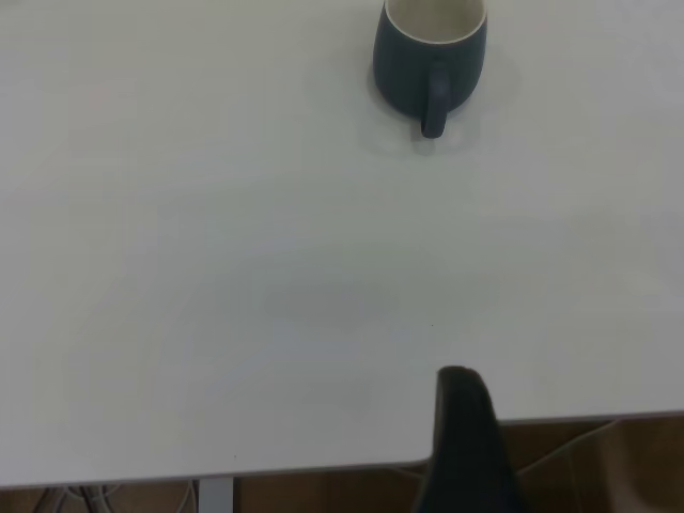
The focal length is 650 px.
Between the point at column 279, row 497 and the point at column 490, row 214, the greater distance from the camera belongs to the point at column 279, row 497.
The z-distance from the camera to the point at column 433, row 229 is 529mm.
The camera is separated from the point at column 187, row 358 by 482mm.
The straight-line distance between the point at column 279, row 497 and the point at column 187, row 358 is 738mm.
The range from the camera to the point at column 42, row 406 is 467mm.
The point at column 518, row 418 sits 465mm from the camera.
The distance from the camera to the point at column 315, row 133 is 569mm.
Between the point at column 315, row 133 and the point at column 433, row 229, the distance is 136mm.
